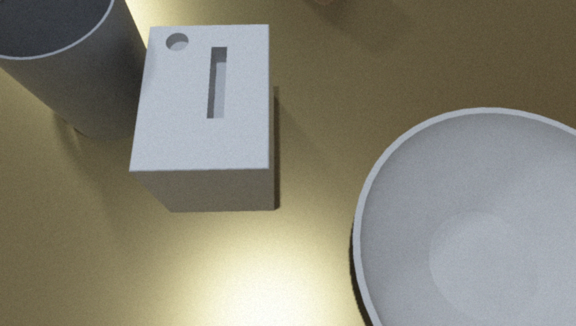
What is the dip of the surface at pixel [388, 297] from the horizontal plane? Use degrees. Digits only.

40

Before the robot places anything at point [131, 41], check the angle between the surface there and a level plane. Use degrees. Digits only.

88

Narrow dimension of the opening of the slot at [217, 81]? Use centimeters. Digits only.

1

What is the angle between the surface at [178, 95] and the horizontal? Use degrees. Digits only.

0

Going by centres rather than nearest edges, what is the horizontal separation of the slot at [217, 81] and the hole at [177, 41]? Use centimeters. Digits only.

4

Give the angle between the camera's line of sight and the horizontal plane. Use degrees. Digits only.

67

